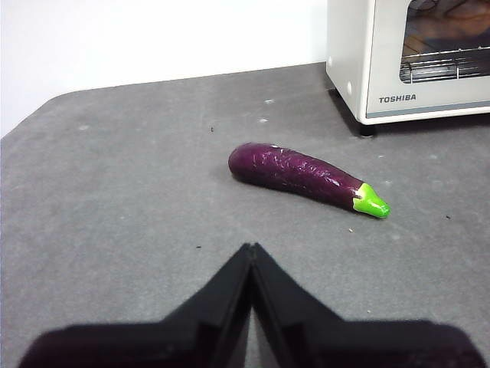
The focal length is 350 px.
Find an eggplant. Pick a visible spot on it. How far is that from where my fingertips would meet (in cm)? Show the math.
Where the fingertips would meet: pixel (253, 268), depth ≈ 12.3 cm
Eggplant: pixel (305, 178), depth ≈ 33.1 cm
Forward = object depth - fingertip depth = 33.1 - 12.3 = 20.8 cm
Right of the fingertips ≈ 5.1 cm
Down from the fingertips ≈ -3.6 cm
Total distance = sqrt(forward^2 + right^2 + down^2) = sqrt(20.8^2 + 5.1^2 + (-3.6)^2) = 21.7 cm
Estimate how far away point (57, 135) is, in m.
0.552
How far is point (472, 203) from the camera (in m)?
0.314
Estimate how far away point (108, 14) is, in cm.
66.7
